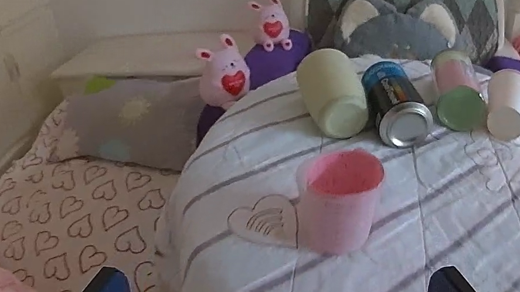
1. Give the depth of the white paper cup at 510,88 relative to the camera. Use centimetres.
39.6
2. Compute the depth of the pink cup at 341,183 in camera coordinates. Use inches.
11.7
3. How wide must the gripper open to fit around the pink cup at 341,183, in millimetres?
62
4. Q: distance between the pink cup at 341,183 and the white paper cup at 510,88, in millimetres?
298
